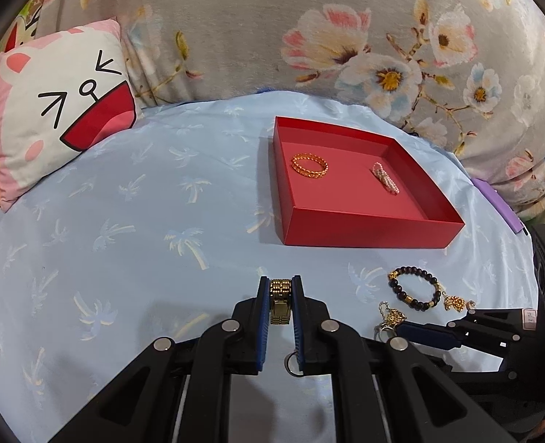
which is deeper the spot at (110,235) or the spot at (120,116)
the spot at (120,116)
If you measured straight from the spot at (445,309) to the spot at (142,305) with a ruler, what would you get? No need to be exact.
approx. 296 millimeters
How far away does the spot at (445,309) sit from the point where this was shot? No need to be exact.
approx. 177 millimeters
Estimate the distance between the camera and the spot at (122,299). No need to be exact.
approx. 145 millimeters
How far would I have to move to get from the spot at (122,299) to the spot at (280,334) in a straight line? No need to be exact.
approx. 131 millimeters
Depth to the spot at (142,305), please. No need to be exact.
approx. 147 millimeters
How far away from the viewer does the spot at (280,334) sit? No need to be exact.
approx. 152 millimeters
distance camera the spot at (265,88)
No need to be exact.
approx. 456 millimeters
